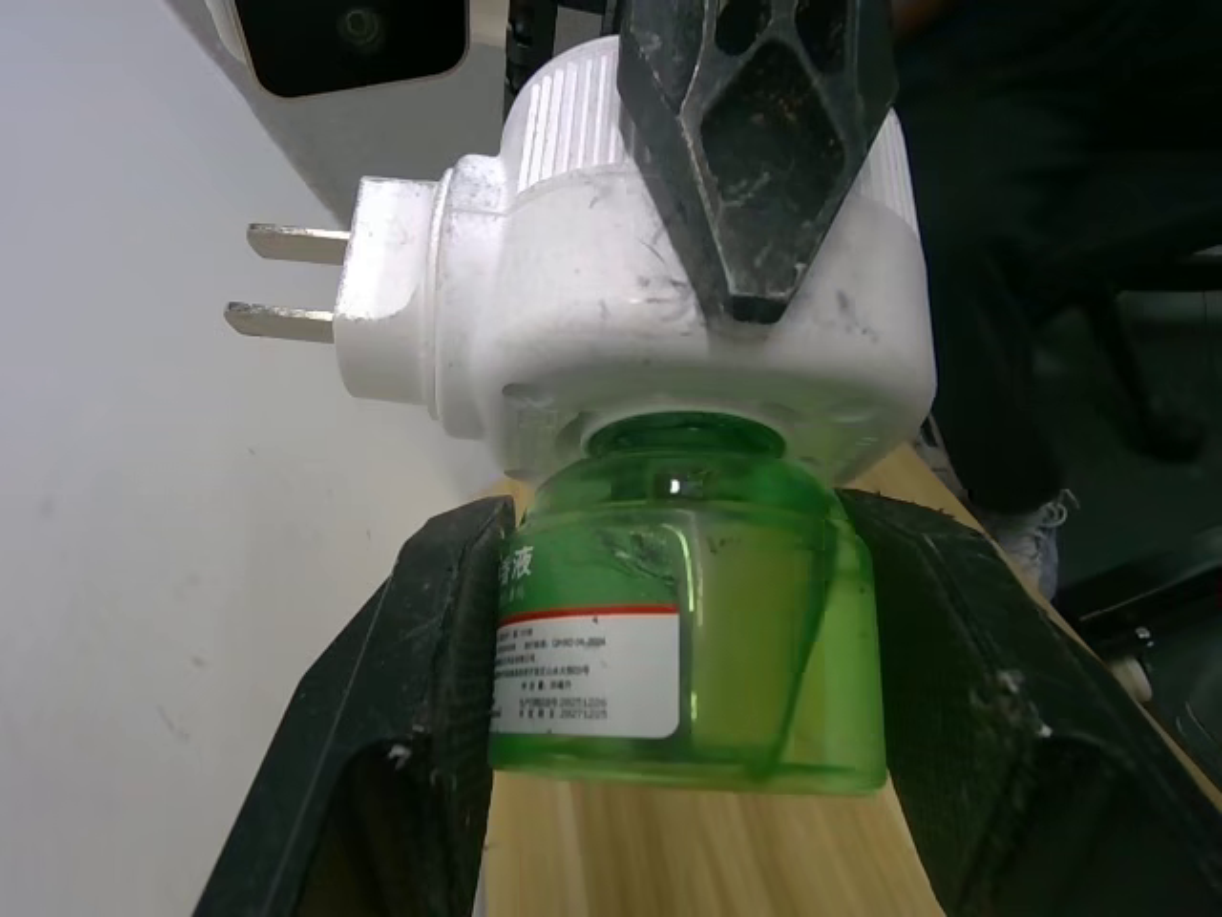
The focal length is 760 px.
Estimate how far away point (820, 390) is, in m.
0.08
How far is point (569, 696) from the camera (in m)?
0.07
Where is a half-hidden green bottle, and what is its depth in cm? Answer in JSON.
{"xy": [690, 639], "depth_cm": 6.8}
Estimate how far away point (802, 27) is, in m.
0.07
